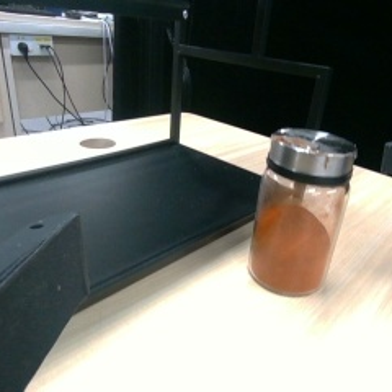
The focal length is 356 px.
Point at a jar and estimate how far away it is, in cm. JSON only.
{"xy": [301, 222], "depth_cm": 22.5}
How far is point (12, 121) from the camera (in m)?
1.533
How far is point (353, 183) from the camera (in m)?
0.460
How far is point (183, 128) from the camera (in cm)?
61.8
